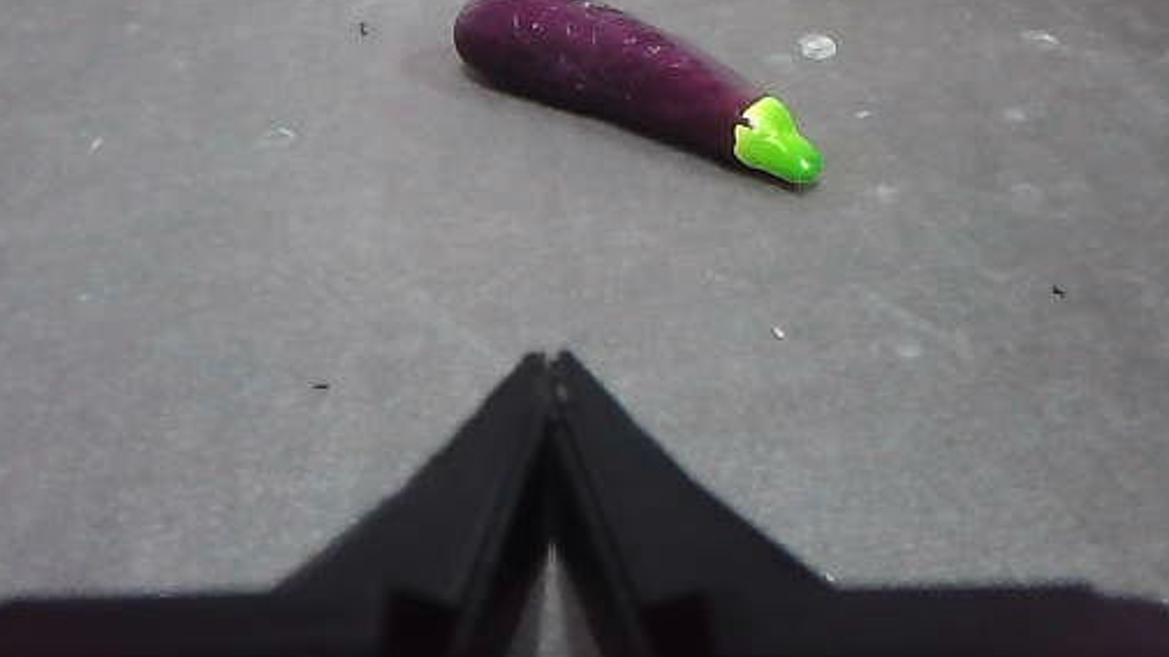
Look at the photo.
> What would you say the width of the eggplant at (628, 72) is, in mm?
39 millimetres
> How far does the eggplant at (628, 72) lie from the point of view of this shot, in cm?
38.8 centimetres
